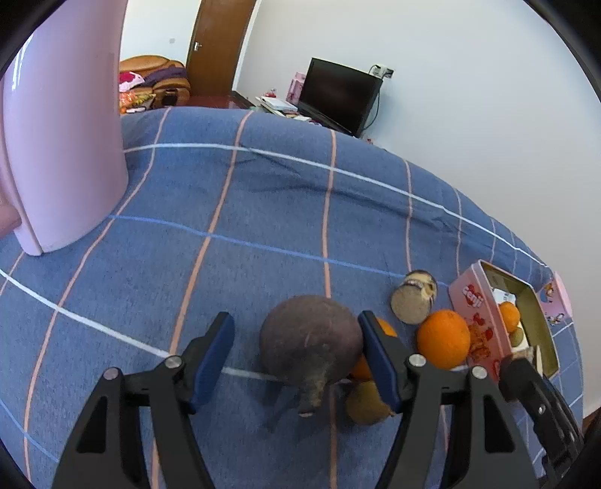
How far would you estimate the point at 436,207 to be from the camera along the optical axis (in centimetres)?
22.2

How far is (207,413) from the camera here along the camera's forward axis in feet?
0.291

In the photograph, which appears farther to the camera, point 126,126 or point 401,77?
point 401,77

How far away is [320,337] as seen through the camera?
83mm

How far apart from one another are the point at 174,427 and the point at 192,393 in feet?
0.052

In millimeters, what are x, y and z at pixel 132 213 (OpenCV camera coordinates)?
(-133, -36, 153)

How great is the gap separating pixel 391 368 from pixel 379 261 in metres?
0.136

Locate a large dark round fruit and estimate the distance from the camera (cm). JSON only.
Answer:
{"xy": [311, 344], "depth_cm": 8.1}

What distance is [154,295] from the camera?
118 millimetres

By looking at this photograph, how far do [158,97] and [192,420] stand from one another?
3.103 m

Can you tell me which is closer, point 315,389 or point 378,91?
point 315,389

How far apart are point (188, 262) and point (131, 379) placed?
9.1 centimetres

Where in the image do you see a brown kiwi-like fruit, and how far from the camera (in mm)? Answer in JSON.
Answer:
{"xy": [366, 404], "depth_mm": 97}

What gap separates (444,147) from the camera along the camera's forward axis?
94.4 cm

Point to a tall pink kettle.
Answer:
[64,124]

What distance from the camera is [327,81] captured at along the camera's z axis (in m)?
1.323

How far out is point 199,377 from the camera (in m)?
0.067

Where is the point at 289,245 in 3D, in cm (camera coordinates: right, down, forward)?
(-0.3, -0.9, 17.7)

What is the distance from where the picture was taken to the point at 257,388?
10.6cm

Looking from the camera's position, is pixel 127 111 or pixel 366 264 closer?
pixel 366 264
